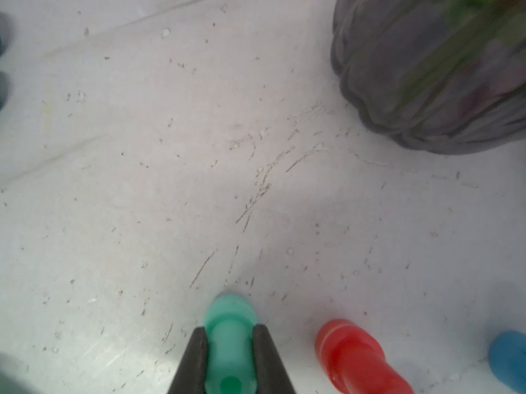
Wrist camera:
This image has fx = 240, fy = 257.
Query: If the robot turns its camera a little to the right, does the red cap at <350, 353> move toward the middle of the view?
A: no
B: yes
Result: B
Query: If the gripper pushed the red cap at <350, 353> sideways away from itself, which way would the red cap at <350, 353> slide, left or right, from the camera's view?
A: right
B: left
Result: A
